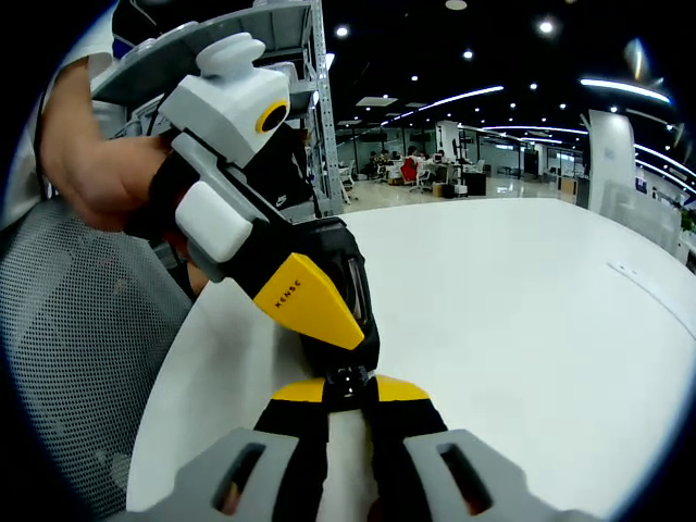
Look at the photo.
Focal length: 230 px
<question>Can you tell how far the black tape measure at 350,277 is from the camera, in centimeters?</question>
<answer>11.7 centimeters</answer>
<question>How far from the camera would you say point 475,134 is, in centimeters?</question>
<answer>491.6 centimeters</answer>
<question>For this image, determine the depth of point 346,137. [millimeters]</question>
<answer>5588 millimeters</answer>
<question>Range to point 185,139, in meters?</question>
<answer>0.073 meters</answer>
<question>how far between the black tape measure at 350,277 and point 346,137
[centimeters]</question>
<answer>655.6 centimeters</answer>
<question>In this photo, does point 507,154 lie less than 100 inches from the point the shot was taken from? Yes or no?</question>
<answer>no</answer>
